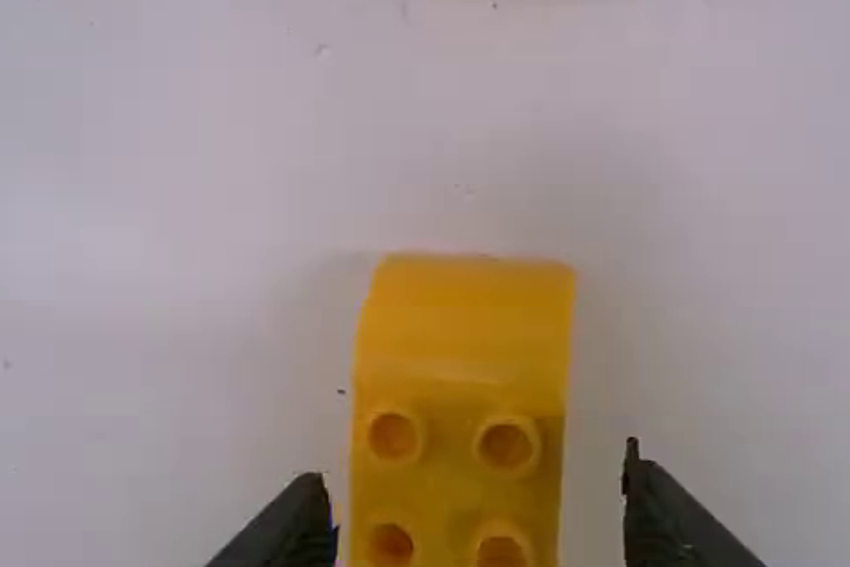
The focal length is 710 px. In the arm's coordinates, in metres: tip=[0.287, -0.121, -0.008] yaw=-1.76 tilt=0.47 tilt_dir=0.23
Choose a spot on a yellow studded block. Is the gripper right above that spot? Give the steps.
Yellow studded block: at (464, 336)
Spot straight below the gripper: (481, 498)
Gap right in the image ≈ -0.002 m
Gap up in the image ≈ 0.022 m
Image right, in the arm's axes = (cos(yaw), sin(yaw)) = (cos(-1.76), sin(-1.76)) = (-0.188, -0.982)
Image up, in the arm's axes = (-sin(yaw), cos(yaw)) = (0.982, -0.188)
Move = gap right × image right + gap up × image up = -0.002 × (-0.188, -0.982) + 0.022 × (0.982, -0.188) = (0.022, -0.002) m
Target = tip + move = (0.287, -0.121) + (0.022, -0.002) = (0.309, -0.123) m
Length of the move = √(0.022² + (-0.002)²) = 0.022 m
Lined up (within 0.02 m)? 0.022 ≥ 0.02, so no
